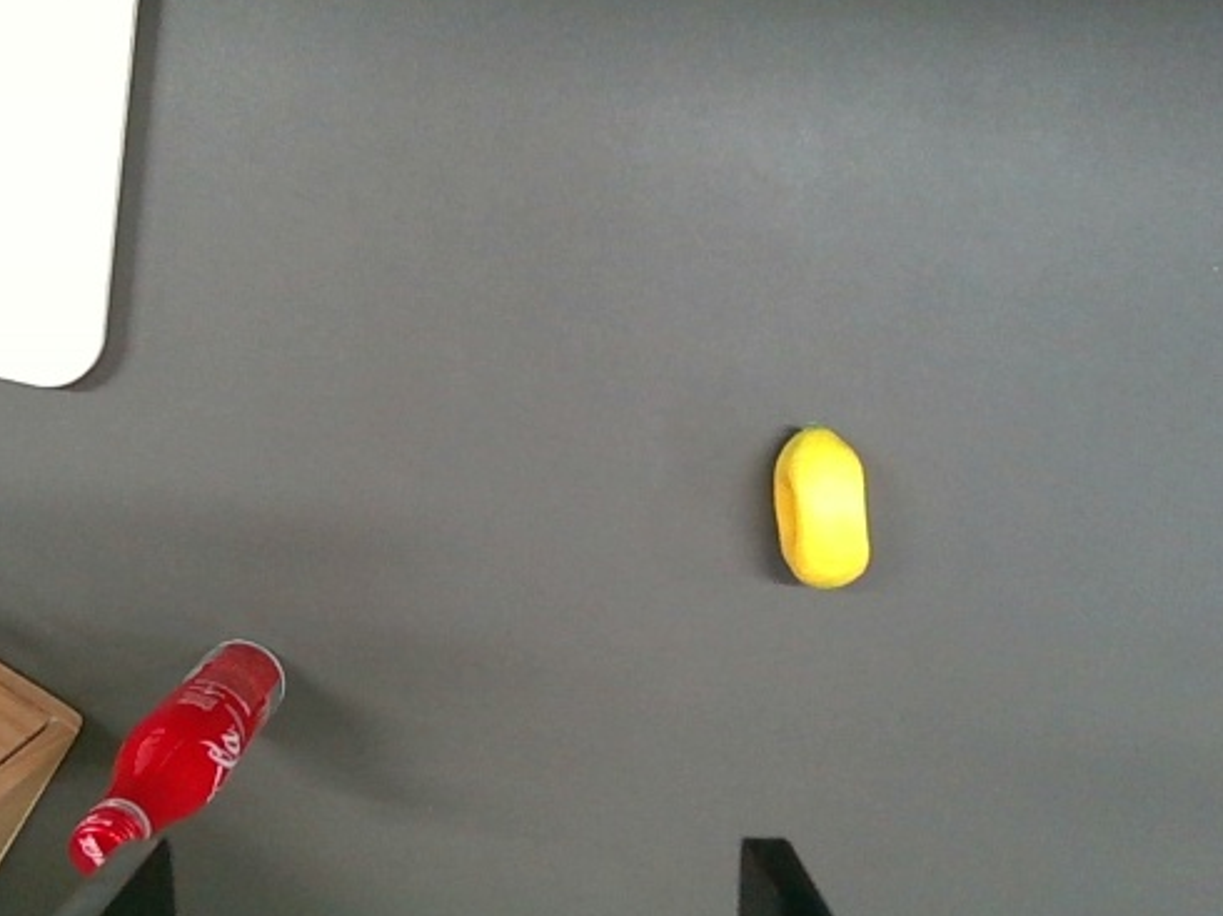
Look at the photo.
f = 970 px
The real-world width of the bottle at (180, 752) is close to 5.2 cm.
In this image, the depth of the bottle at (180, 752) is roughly 46.1 cm.
